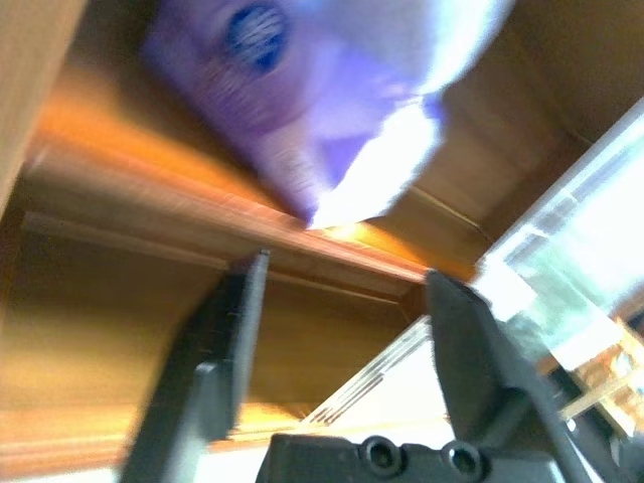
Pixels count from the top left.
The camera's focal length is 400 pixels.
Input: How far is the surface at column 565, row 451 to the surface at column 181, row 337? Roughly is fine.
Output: About 7 cm.
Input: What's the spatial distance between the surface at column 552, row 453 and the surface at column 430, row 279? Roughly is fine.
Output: About 5 cm.
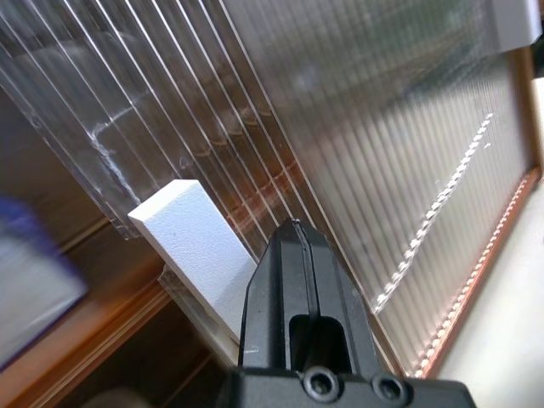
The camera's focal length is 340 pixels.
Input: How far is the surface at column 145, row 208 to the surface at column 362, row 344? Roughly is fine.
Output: About 6 cm.
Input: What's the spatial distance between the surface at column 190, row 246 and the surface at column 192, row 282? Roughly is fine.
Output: About 1 cm.
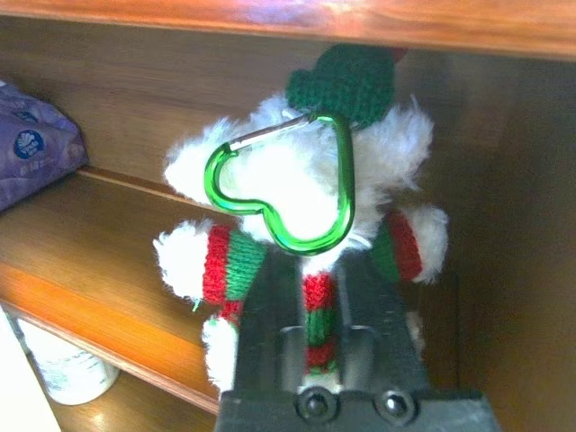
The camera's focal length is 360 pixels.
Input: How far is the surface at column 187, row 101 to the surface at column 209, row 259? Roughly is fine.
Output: About 21 cm.
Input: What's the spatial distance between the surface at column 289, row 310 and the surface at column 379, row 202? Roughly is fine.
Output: About 4 cm.
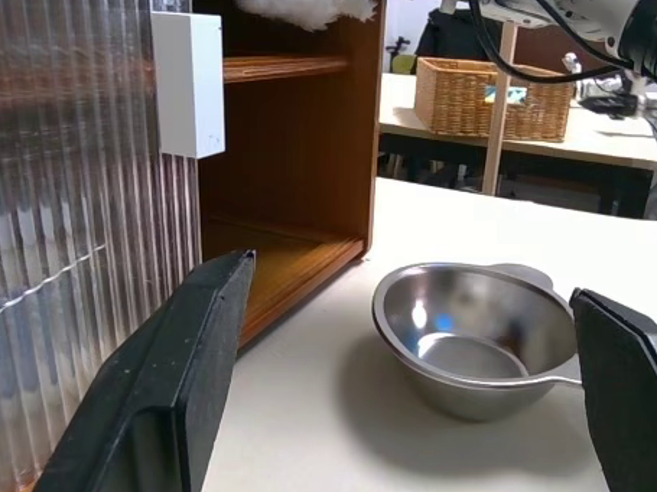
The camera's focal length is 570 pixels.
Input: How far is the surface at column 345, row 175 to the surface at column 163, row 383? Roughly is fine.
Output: About 40 cm.
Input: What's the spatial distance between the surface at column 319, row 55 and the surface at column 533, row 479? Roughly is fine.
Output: About 32 cm.
